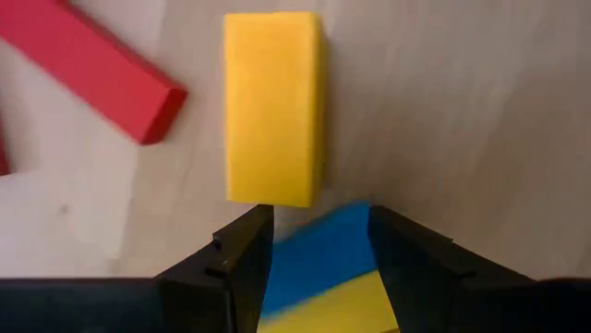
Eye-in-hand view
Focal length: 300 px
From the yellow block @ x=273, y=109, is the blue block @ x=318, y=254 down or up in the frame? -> down
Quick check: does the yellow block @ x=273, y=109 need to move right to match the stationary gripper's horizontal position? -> Yes.
